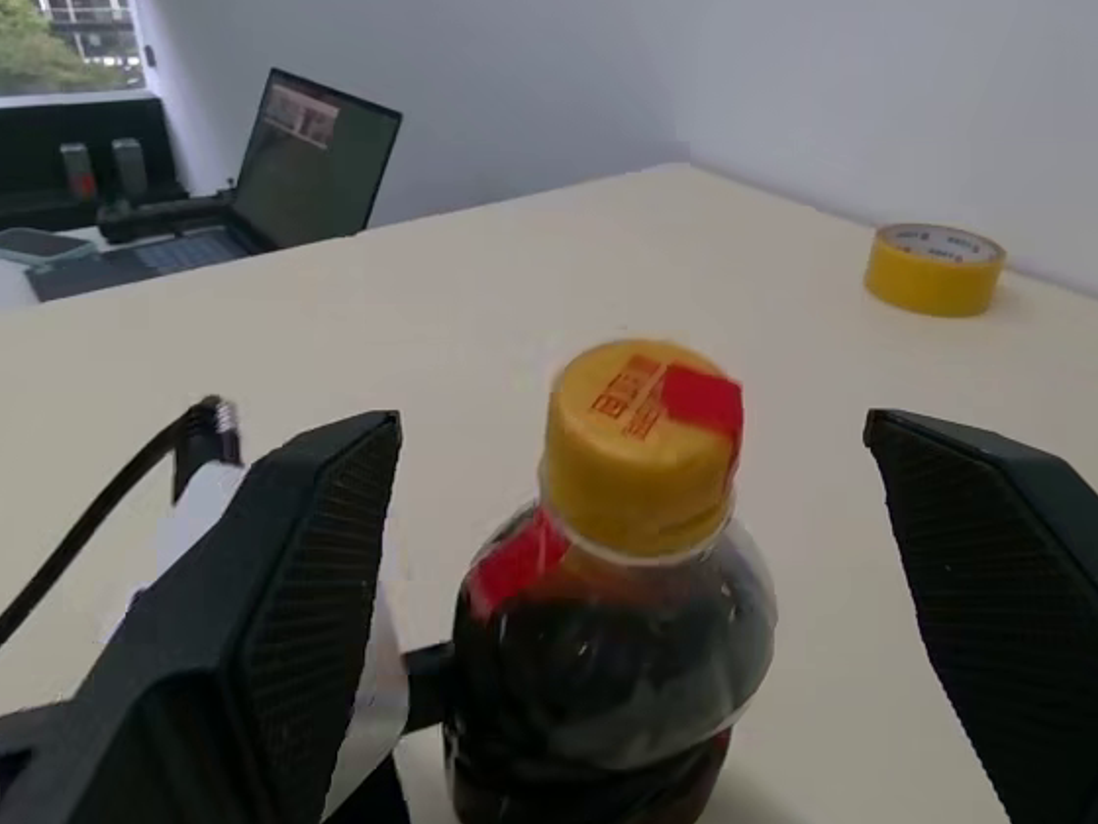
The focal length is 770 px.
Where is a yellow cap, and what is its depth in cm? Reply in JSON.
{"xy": [636, 479], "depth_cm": 10.2}
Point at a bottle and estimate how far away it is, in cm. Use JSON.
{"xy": [640, 620], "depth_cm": 12.1}
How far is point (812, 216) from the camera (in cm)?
68.9
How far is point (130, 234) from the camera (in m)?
0.916
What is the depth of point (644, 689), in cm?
12.3
